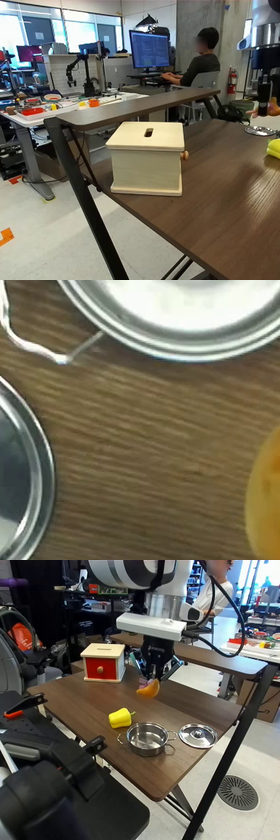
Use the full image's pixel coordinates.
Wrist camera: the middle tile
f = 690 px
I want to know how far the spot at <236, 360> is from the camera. approximately 26.3 cm
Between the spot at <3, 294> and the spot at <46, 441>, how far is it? approximately 5.5 cm
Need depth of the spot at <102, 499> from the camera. approximately 27.6 cm
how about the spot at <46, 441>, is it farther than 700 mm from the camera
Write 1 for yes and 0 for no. 0
